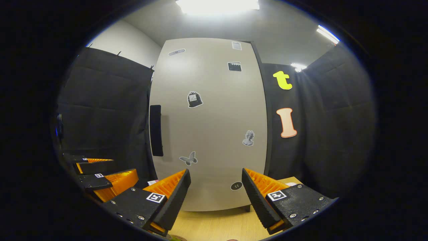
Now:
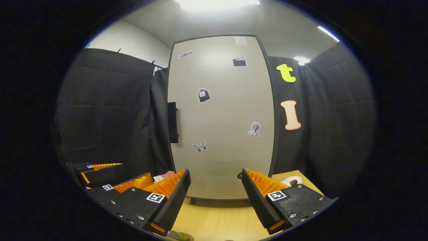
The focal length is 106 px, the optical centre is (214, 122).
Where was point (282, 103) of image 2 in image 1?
[278, 111]
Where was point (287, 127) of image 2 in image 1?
[282, 135]
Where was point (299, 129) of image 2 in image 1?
[294, 136]
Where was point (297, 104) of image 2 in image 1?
[293, 112]
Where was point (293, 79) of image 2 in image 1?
[290, 86]
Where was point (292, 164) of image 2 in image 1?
[287, 171]
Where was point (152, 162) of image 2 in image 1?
[147, 167]
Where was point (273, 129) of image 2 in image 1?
[266, 136]
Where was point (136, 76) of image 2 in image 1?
[134, 80]
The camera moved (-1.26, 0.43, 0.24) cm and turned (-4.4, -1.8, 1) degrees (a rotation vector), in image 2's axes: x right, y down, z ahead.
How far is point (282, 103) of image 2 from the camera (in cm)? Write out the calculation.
In image 1: (278, 111)
Lens distortion: too large to triangulate
Estimated depth ≈ 79.5 cm
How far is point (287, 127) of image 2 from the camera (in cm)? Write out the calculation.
In image 1: (282, 135)
Lens distortion: too large to triangulate
Estimated depth ≈ 75.2 cm
